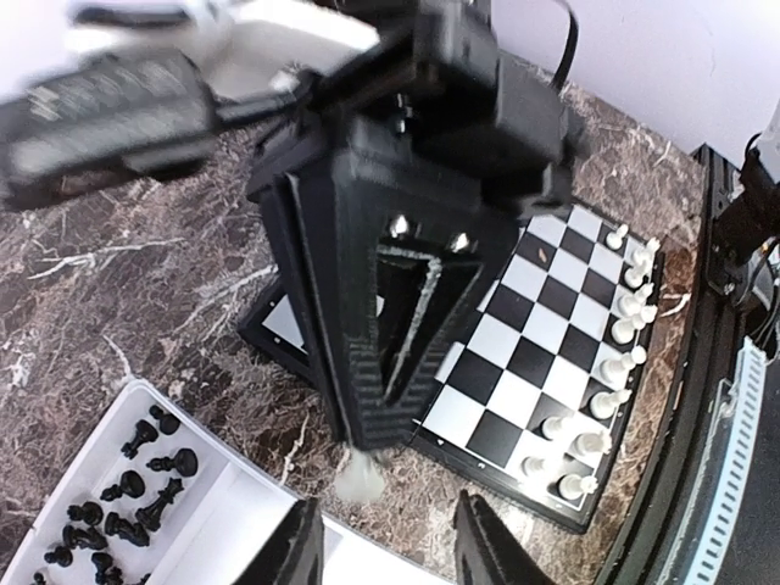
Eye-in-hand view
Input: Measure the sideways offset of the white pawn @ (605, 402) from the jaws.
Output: It comes to 15.8 cm right.
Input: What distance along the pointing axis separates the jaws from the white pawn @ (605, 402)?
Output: 14.7 cm forward.
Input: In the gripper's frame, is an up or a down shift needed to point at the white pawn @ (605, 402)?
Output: Move down.
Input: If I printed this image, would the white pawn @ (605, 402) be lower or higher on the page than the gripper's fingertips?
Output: The white pawn @ (605, 402) is higher in the image.
